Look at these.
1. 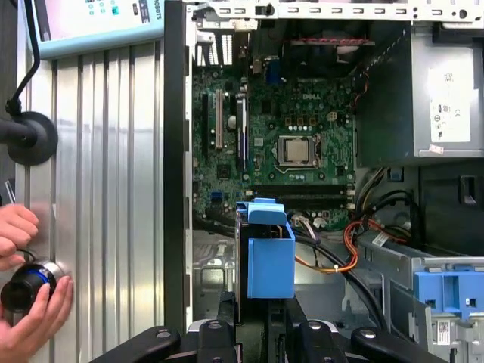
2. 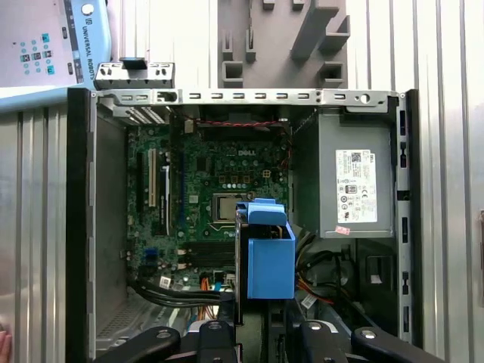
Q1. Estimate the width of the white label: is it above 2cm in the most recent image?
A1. Yes.

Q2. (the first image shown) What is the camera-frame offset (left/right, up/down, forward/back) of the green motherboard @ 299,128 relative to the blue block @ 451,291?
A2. Left 12.7cm, up 19.3cm and forward 14.2cm.

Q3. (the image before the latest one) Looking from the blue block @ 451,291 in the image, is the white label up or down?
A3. Up.

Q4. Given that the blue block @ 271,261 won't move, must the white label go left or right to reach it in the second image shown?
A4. Left.

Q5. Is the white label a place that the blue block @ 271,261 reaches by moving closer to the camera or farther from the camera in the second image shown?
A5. Farther.

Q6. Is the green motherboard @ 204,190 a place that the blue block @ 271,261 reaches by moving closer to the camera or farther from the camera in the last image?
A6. Farther.

